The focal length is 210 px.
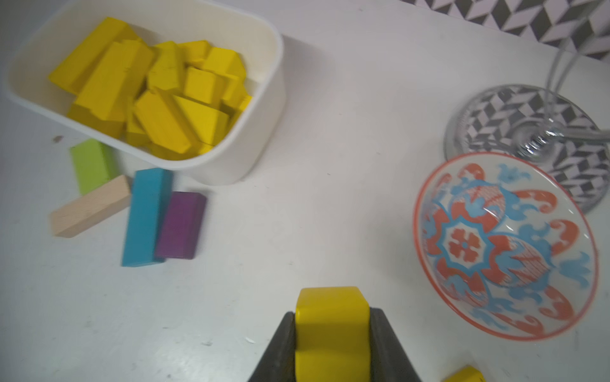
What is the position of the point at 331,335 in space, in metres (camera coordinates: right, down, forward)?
(0.005, 0.046, 0.077)

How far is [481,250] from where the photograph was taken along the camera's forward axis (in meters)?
0.193

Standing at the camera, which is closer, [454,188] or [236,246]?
[454,188]

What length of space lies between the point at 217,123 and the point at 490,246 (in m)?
0.273

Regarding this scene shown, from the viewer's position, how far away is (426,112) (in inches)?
10.11

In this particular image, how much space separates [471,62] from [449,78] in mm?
44

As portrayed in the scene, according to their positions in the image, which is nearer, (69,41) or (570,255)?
(570,255)

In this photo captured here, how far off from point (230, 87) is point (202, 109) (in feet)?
0.166

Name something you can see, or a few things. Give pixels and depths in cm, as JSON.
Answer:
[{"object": "tub", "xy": [251, 155], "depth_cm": 20.7}, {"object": "bowl", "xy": [504, 244], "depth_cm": 18.8}, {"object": "yellow block", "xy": [330, 307], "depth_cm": 7.9}]

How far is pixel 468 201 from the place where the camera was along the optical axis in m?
0.187

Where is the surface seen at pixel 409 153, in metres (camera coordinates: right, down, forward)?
(0.102, -0.047, 0.240)

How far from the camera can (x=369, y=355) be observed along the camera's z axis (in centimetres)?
7.8

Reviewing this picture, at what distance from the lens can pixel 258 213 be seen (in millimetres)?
219

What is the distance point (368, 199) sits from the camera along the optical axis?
0.732ft

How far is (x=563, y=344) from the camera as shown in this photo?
179 millimetres

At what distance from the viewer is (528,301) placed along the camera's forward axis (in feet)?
0.525

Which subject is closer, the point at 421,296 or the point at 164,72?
the point at 421,296

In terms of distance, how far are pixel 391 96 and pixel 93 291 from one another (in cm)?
36.8
